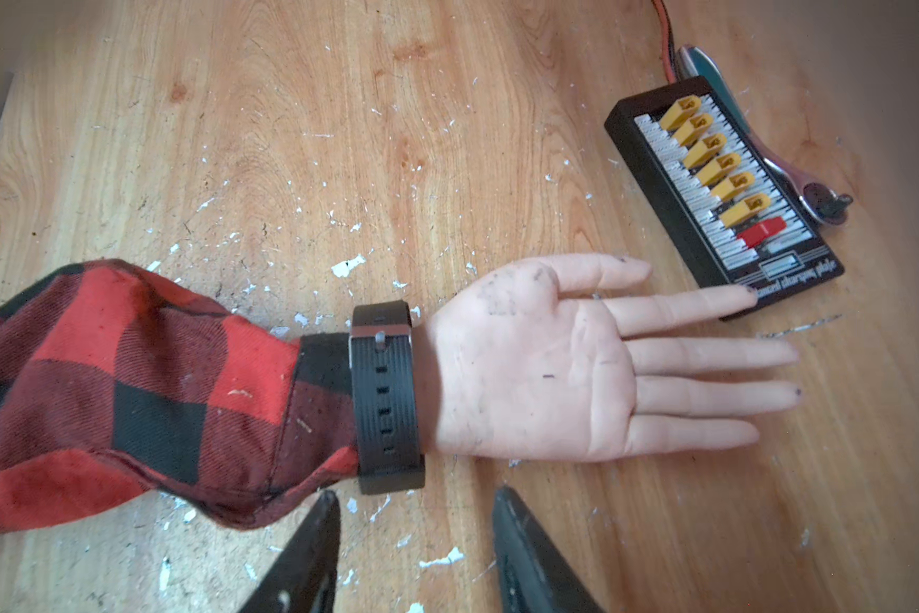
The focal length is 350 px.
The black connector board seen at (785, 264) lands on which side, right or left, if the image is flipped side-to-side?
left
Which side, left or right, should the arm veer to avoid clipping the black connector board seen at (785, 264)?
left
